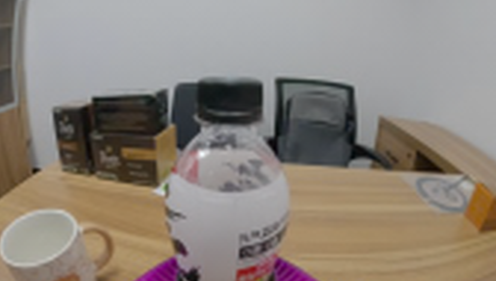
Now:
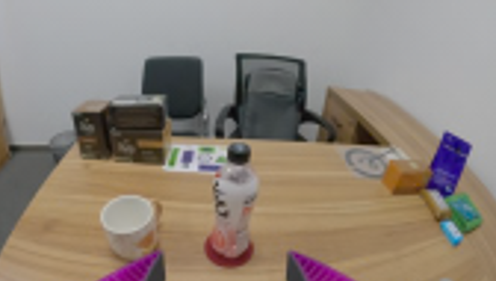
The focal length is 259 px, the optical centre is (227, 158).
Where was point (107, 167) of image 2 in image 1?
[87, 183]
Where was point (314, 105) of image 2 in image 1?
[365, 138]
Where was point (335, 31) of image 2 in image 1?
[382, 56]
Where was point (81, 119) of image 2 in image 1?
[60, 118]
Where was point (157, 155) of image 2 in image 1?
[149, 171]
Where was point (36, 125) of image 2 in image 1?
hidden
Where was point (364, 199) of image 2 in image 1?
[451, 242]
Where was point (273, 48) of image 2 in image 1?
[317, 77]
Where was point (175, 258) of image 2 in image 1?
out of view
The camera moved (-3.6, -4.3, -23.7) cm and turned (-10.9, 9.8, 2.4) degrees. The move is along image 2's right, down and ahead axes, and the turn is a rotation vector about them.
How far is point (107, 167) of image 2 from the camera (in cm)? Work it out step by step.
Match in image 1: (87, 183)
Lens distortion: too large to triangulate
Depth ≈ 64.3 cm
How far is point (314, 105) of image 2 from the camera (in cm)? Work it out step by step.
Match in image 1: (365, 138)
Lens distortion: too large to triangulate
Depth ≈ 191.4 cm
